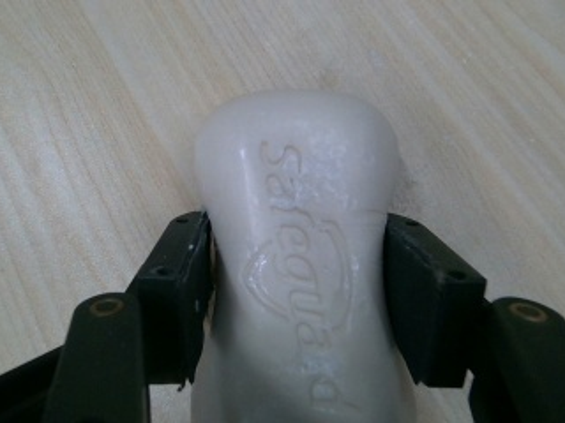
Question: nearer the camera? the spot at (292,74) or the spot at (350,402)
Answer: The spot at (350,402).

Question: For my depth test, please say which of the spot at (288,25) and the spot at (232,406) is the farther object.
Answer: The spot at (288,25).

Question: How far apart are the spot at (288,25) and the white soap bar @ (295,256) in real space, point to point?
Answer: 3.3 inches.

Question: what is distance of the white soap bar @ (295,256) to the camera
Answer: 3.0 inches.

